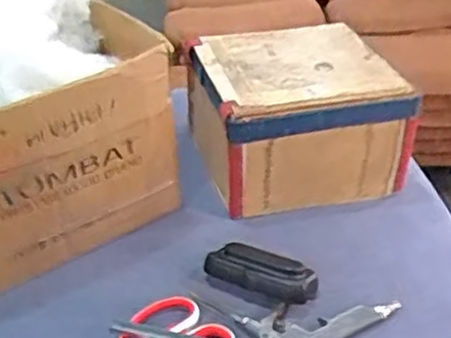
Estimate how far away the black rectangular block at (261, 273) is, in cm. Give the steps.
Endpoints: (208, 253), (317, 291)
Actual size ≈ 11.2 cm
Apparent size = √((317 - 208)² + (291 - 253)²) = 115 px
Focal length ≈ 700 px
Distance from the camera = focal length · actual size / apparent size = 700 · 11.2 / 115 = 68.2 cm
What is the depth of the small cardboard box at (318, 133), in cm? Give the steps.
Endpoints: (189, 121), (418, 121)
Actual size ≈ 27.4 cm
Apparent size = 418 - 189 = 229 px
Distance from the camera = focal length · actual size / apparent size = 700 · 27.4 / 229 = 83.8 cm
